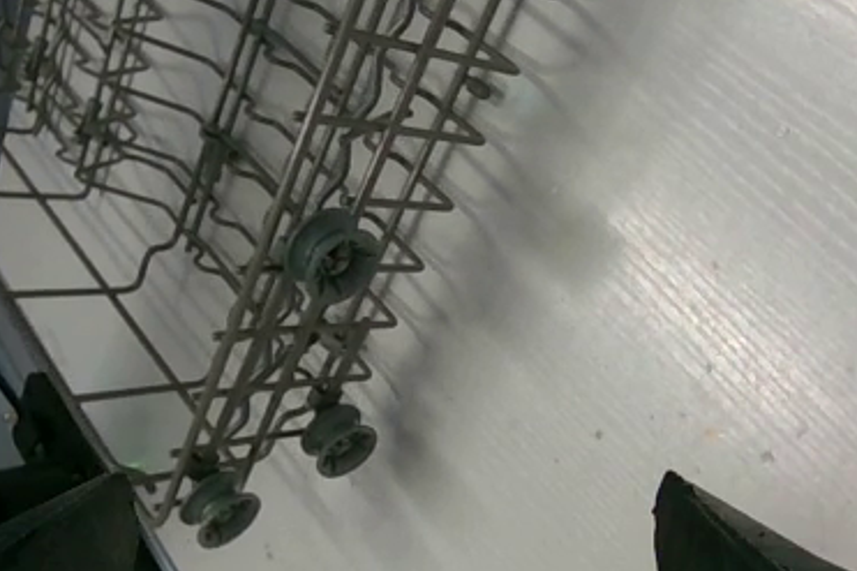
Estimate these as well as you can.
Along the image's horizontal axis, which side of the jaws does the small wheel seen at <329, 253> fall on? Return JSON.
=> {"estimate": "left"}
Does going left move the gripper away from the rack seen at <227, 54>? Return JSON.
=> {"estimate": false}
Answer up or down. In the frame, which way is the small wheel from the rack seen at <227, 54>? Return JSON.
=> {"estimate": "down"}
